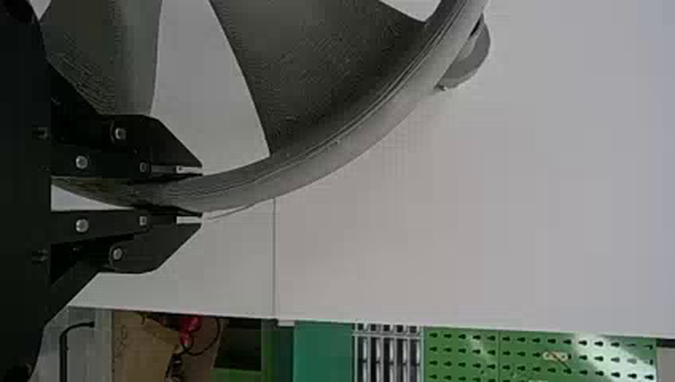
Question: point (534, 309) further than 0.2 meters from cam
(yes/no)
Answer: yes

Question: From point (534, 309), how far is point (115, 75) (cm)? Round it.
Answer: 43 centimeters

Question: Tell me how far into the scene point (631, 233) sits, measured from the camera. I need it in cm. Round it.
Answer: 36 centimeters

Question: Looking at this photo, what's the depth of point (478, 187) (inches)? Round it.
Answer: 15 inches

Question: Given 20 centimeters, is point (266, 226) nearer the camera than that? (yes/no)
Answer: no

